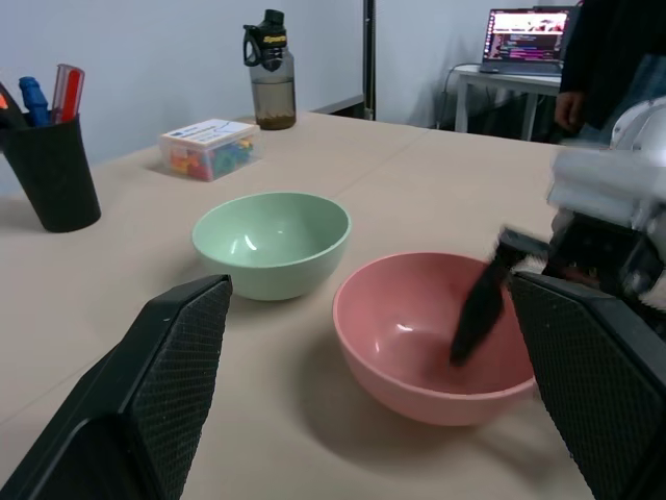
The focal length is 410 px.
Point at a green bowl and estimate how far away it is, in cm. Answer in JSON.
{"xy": [278, 242], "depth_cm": 40.2}
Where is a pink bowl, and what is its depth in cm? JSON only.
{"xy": [396, 307], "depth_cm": 30.1}
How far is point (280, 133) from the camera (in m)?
0.784
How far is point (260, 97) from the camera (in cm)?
76.2
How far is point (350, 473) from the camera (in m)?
0.217
